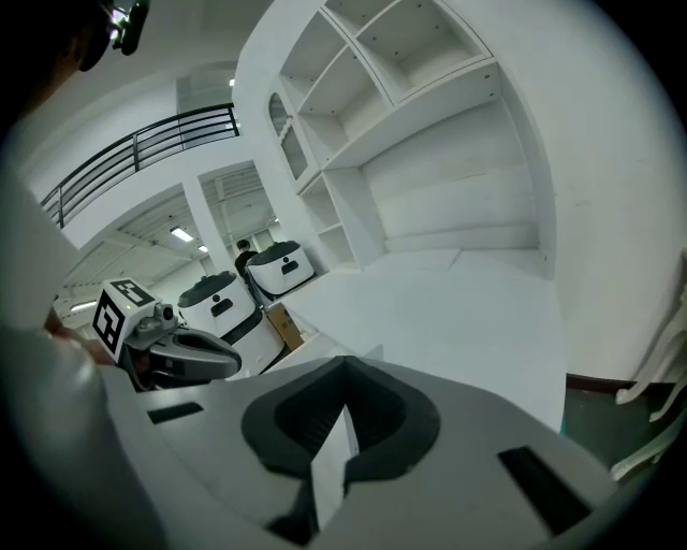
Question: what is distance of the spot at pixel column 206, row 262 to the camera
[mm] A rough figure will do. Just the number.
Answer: 4250

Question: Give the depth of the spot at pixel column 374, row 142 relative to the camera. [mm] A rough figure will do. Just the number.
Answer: 503

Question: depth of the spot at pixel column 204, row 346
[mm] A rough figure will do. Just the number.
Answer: 170

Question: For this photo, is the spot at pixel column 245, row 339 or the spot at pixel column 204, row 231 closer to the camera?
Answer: spot at pixel column 245, row 339

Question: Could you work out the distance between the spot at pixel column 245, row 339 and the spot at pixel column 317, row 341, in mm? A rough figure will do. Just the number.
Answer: 925

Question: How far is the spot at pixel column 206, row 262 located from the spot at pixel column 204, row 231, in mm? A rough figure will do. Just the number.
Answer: 3844

